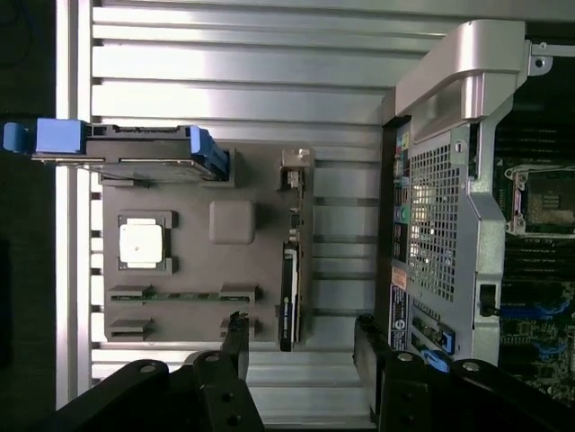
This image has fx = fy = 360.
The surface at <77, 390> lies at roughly 38.1 centimeters from the camera.
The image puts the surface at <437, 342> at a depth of 26.2 centimeters.
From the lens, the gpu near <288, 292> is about 29.9 centimeters away.
